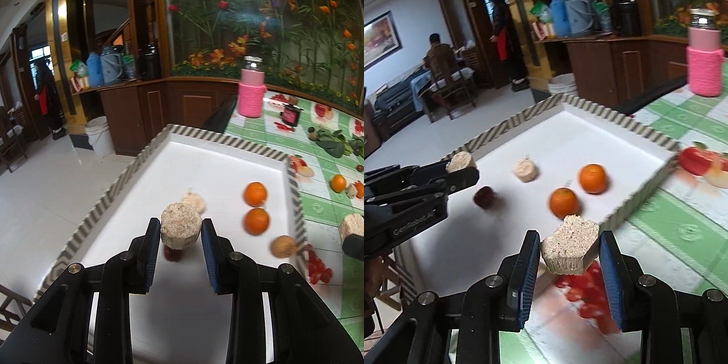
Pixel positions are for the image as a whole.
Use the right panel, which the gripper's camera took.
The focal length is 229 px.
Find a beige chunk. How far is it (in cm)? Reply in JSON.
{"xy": [570, 247], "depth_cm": 10.9}
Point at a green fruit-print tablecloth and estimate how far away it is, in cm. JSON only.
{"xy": [711, 272], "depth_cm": 15.9}
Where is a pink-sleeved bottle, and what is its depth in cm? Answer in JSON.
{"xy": [705, 60], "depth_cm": 33.9}
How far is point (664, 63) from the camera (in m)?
1.181
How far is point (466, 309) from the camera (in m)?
0.061
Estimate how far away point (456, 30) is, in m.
3.518
